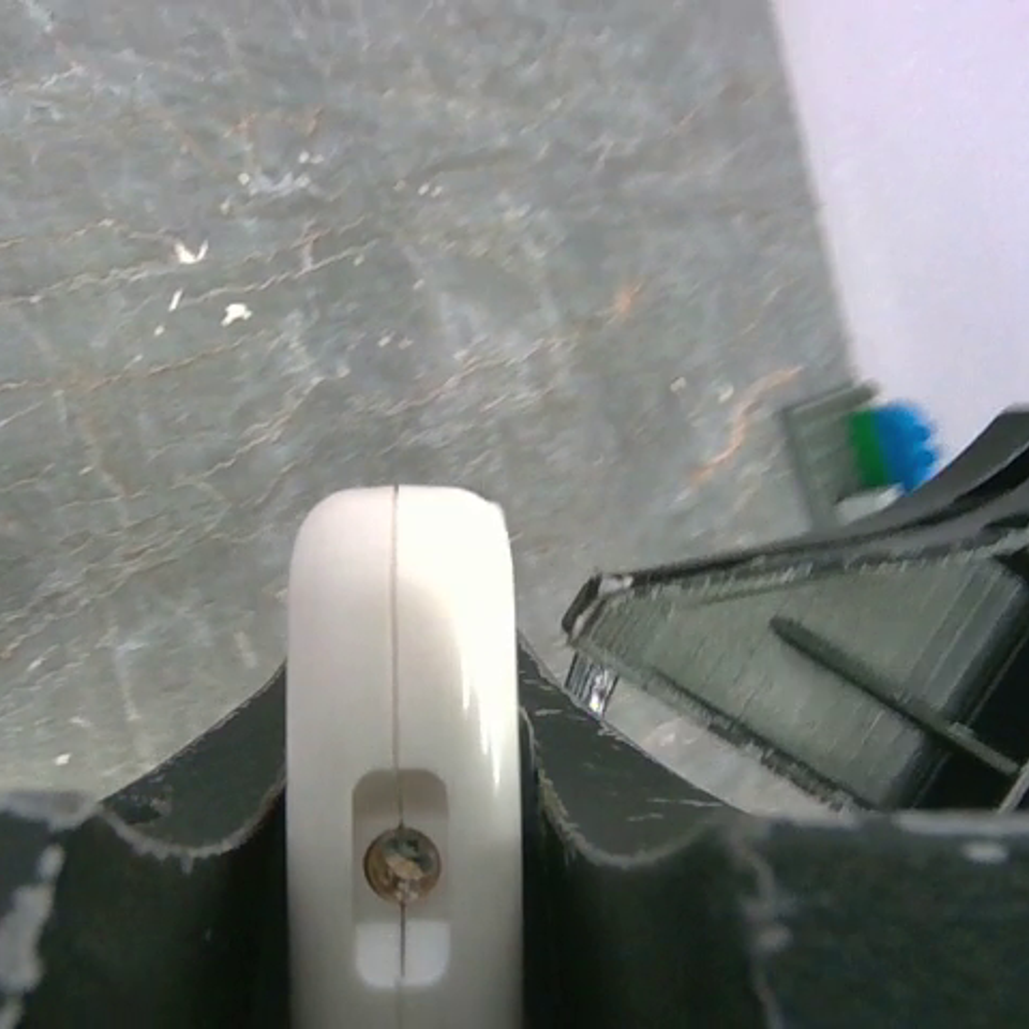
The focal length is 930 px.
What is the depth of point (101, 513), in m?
0.275
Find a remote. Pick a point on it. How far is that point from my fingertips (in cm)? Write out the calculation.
Where the fingertips would meet: at (416, 637), depth ≈ 14.9 cm
Remote: at (399, 644), depth ≈ 6.2 cm
Ahead = object depth − fingertip depth = 6.2 − 14.9 = -8.7 cm
Right of the fingertips ≈ 0.0 cm
Down from the fingertips ≈ -1.1 cm
Distance = √(ahead² + right² + down²) = √((-8.7)² + 0.0² + (-1.1)²) = 8.8 cm
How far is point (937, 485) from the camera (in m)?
0.206
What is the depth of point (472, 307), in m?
0.398
